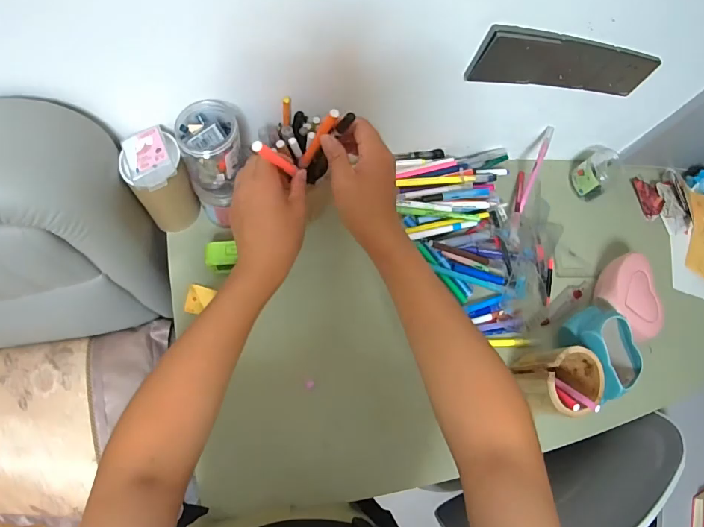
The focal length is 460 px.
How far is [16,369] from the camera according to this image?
66.6 centimetres

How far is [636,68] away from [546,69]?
0.140m

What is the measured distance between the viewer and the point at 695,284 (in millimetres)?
720

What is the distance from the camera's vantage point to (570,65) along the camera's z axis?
1.480ft

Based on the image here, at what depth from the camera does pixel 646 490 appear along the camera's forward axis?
0.549m

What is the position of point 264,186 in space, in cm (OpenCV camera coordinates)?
(-8.0, -7.2, 41.6)

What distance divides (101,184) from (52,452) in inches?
22.10

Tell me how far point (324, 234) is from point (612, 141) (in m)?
0.505

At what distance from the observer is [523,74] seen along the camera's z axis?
0.455 metres

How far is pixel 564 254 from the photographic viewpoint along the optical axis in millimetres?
673

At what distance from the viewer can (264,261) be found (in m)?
0.402

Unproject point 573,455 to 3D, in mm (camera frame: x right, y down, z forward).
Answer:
(404, 330, 696)

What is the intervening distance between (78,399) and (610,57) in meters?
0.948

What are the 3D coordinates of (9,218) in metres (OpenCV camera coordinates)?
(-0.295, -0.046, 0.316)

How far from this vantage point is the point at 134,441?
11.37 inches

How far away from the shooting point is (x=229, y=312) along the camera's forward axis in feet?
1.210
